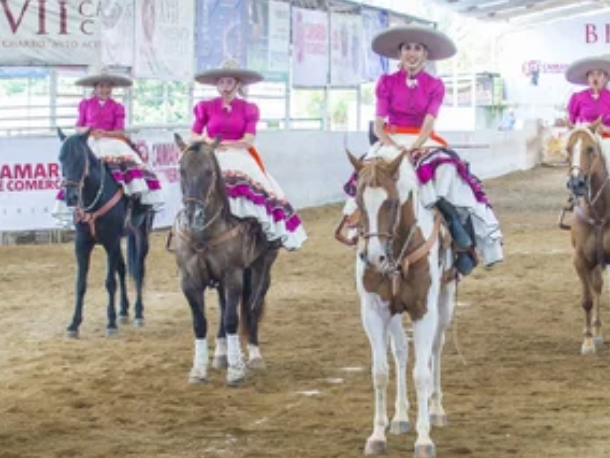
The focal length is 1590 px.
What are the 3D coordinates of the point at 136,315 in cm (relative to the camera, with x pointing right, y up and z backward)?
(-144, -73, -1362)

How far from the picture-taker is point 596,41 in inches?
2153

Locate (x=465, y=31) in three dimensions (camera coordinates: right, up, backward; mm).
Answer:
(5640, 6964, -55925)

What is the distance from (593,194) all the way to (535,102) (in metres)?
43.9

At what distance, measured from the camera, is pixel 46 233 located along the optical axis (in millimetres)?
21722

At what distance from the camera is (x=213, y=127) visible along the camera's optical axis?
11.1 meters

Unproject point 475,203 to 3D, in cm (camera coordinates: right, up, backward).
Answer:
(94, 14, -876)

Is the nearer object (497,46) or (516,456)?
(516,456)

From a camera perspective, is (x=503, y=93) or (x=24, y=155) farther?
(x=503, y=93)

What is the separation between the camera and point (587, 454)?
26.8 feet

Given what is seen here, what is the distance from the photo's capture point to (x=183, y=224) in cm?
1062

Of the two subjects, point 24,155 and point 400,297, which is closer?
point 400,297

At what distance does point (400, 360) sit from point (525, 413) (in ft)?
3.80

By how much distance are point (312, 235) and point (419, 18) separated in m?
24.7

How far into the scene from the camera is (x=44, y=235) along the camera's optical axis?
71.2 feet

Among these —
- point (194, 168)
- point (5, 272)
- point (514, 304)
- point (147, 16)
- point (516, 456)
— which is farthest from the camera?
point (147, 16)

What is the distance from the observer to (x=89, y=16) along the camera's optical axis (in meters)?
21.1

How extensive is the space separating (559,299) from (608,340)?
107 inches

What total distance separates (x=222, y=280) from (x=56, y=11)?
11.0 meters

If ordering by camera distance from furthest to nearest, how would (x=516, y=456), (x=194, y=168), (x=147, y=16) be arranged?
1. (x=147, y=16)
2. (x=194, y=168)
3. (x=516, y=456)

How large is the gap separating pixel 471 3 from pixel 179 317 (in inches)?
1531

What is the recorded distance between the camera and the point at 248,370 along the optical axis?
36.1 ft

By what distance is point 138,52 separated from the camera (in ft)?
74.0
